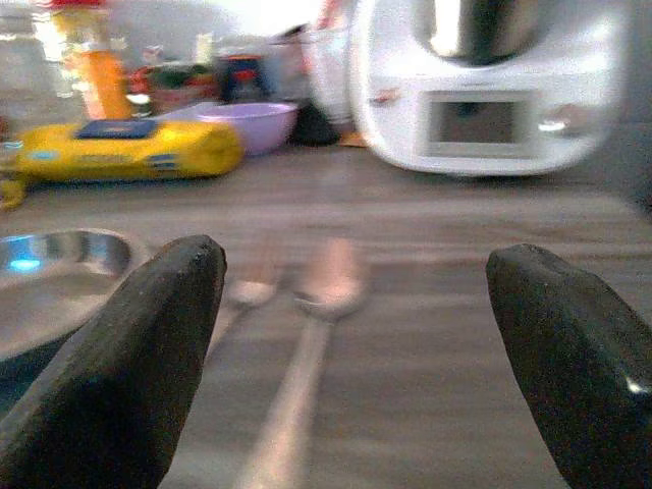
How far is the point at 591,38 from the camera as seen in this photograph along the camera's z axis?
44.8cm

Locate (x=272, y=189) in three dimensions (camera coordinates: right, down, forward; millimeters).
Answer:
(-60, -55, 461)

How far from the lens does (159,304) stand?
0.220 ft

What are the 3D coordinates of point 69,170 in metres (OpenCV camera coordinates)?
(-0.294, -0.079, 0.468)

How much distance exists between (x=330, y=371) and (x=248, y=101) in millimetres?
568

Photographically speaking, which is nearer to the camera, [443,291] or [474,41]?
[443,291]

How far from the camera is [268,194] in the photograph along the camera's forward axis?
44.8 cm

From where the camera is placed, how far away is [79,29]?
0.668 metres

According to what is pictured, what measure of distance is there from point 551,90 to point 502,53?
69 millimetres

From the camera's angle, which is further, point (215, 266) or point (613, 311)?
point (215, 266)

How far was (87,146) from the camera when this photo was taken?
1.537 feet

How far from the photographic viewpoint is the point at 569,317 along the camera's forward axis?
0.068 metres

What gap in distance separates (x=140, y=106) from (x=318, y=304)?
54.8 cm

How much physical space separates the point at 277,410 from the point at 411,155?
33.9 cm

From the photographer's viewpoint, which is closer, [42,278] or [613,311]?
[613,311]

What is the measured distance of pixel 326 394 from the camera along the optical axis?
19.2 cm

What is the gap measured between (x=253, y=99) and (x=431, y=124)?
0.339 metres

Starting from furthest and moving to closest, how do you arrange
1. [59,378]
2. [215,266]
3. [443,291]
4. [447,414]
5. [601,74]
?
[601,74]
[443,291]
[447,414]
[215,266]
[59,378]

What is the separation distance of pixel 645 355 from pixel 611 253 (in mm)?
300

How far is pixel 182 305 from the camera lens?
0.074 metres

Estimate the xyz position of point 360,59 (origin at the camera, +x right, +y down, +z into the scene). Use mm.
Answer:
(42, -221, 503)

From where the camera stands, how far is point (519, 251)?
0.094m

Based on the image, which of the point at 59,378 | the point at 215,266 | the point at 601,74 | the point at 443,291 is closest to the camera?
the point at 59,378
